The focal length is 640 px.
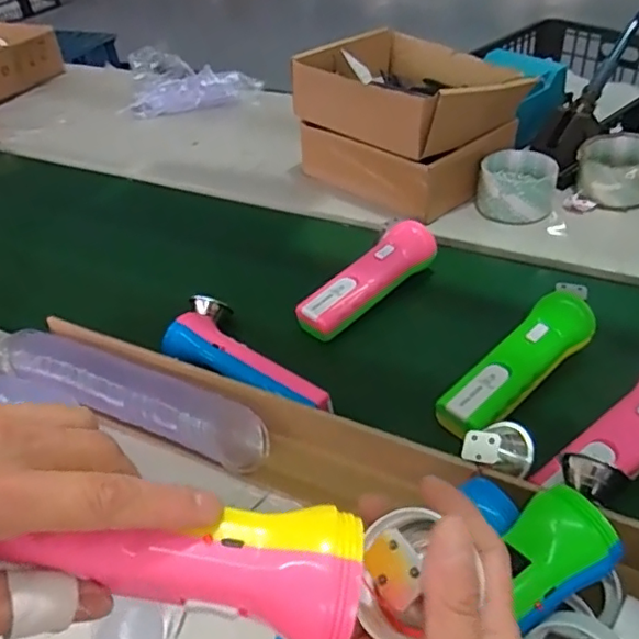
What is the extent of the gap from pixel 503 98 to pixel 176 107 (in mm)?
558

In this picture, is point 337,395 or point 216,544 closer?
point 216,544

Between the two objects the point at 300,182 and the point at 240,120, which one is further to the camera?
the point at 240,120

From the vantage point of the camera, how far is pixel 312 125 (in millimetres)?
792

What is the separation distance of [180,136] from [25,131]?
0.864 ft

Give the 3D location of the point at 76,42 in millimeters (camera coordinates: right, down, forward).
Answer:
(-892, -1016, 2332)

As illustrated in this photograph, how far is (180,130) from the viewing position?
996mm

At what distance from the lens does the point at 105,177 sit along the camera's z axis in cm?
89.5

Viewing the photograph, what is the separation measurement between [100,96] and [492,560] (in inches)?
42.65

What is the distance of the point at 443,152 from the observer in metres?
0.698

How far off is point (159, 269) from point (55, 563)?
560 mm

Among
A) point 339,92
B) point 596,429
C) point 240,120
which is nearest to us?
point 596,429

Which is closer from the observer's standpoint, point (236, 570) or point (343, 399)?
point (236, 570)

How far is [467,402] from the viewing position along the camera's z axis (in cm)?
48.5

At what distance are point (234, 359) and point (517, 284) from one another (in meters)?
0.302

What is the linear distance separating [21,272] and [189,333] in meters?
0.390

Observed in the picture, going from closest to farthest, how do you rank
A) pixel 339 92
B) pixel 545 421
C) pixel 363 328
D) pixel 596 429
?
1. pixel 596 429
2. pixel 545 421
3. pixel 363 328
4. pixel 339 92

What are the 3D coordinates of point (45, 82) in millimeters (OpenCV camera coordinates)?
(-517, -447, 1200)

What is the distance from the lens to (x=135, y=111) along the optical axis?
1.035 meters

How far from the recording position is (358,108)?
708mm

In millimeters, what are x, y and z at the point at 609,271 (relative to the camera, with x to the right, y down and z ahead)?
(289, -48, 633)

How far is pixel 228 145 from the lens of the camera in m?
0.948

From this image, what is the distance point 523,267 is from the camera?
2.194 feet
